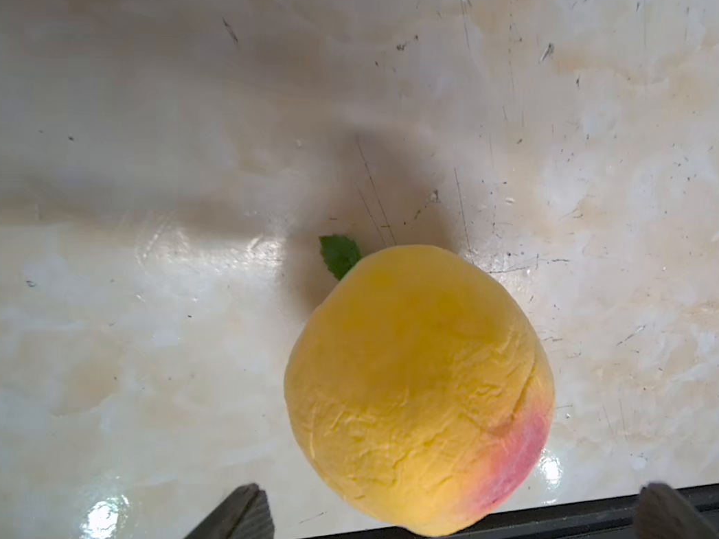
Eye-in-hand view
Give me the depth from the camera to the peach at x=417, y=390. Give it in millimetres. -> 106 mm
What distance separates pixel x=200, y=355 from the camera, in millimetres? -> 170 mm
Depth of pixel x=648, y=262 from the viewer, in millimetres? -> 189 mm
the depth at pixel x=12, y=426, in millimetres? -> 169 mm
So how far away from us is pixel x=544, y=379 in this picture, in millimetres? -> 116 mm
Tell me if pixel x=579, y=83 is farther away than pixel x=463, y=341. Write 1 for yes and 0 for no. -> 1
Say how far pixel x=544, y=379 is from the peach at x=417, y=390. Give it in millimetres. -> 37 mm
